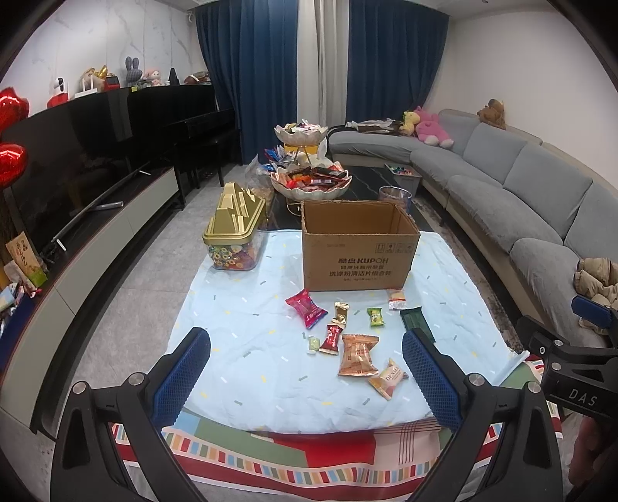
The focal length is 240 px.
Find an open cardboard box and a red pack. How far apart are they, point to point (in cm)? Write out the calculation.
Open cardboard box: pixel (359, 247), depth ≈ 44.1 cm
Red pack: pixel (306, 308), depth ≈ 45.0 cm
Gap in the image plane ≈ 15.3 cm
Depth gap = 45.0 - 44.1 = 0.9 cm
Distance = √(gap in the image plane² + depth gap²) = √(15.3² + 0.9²) = 15.3 cm
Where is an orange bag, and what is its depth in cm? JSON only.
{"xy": [358, 354], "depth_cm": 36.3}
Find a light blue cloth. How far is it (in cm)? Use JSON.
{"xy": [240, 321], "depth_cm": 45.8}
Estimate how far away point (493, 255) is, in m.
0.942
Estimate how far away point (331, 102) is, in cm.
232.9
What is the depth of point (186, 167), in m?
1.774
